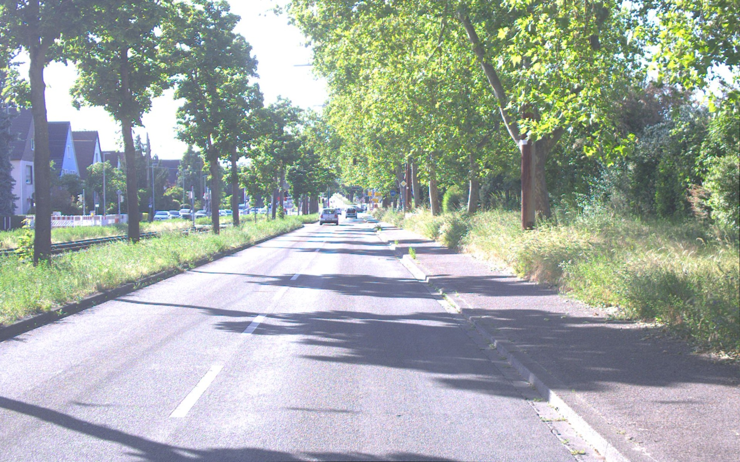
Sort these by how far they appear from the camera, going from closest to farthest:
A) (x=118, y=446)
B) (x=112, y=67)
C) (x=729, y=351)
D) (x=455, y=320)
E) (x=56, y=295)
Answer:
1. (x=118, y=446)
2. (x=729, y=351)
3. (x=455, y=320)
4. (x=56, y=295)
5. (x=112, y=67)

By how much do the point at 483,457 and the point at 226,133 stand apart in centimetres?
4593

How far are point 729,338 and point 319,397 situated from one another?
403 centimetres

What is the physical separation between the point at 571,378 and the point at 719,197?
1008 inches

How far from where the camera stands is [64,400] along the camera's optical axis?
10286 mm

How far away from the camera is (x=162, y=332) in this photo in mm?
15551

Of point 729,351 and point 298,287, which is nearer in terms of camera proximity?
point 729,351

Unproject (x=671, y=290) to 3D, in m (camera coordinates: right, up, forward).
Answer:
(3.25, -0.69, 14.16)

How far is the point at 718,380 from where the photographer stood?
10.5 m

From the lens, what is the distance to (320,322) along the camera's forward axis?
660 inches

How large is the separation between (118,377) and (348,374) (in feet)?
6.58

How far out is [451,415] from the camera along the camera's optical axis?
9649 millimetres

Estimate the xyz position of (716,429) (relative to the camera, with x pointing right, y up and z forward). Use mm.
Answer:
(2199, -1276, 8322)

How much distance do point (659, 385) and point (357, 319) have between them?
23.8 ft

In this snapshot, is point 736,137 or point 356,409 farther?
point 736,137

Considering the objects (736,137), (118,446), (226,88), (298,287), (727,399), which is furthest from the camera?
(226,88)

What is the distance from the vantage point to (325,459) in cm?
789

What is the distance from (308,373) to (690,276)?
15.4ft

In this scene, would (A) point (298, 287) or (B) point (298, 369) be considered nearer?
(B) point (298, 369)

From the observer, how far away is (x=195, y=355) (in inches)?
518

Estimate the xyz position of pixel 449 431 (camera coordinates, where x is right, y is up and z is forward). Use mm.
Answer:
(550, -1363, 8804)

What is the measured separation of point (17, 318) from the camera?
15704 mm

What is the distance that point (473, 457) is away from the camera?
26.1 ft
